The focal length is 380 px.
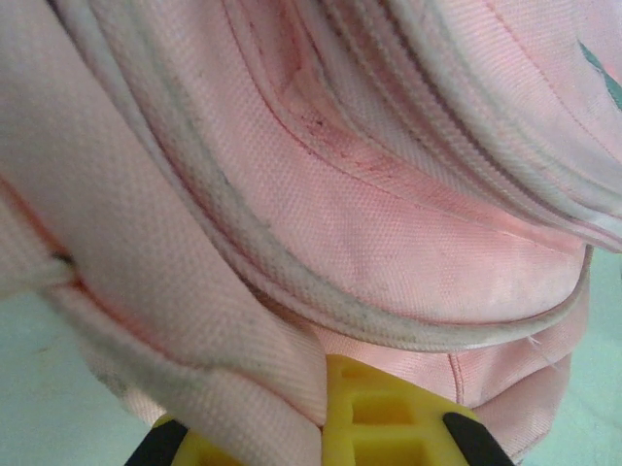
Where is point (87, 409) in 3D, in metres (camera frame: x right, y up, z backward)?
(-0.071, -0.056, -0.120)

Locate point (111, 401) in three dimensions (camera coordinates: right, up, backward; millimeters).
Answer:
(-66, -55, -124)

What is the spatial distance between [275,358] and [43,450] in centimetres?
10.0

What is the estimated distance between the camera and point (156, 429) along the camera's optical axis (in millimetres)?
61

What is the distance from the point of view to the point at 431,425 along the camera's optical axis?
0.06m

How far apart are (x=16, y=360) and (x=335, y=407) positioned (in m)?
0.10

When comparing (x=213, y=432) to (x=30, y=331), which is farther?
(x=30, y=331)

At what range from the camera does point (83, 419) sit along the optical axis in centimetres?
11.9

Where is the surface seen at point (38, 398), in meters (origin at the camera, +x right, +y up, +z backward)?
(-0.081, -0.050, -0.113)

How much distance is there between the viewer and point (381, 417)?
0.07 meters

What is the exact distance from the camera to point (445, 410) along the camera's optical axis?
65mm

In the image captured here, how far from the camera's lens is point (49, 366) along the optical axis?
115mm

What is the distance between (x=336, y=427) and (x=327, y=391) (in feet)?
0.04

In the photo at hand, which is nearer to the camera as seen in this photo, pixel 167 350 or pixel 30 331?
pixel 167 350

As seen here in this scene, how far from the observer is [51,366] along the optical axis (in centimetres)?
11.5

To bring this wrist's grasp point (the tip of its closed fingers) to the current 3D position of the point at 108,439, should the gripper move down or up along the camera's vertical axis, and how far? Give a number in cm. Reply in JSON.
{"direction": "down", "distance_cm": 3.3}

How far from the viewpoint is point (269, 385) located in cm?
6.1

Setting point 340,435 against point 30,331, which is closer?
point 340,435

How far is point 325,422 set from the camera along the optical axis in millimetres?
63

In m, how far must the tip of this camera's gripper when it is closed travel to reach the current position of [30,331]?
0.09

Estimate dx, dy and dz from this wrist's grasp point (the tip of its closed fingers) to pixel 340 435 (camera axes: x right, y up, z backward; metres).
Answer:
(0.003, 0.003, 0.035)

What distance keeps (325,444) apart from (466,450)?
0.02 meters

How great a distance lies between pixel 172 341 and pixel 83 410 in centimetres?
9.2
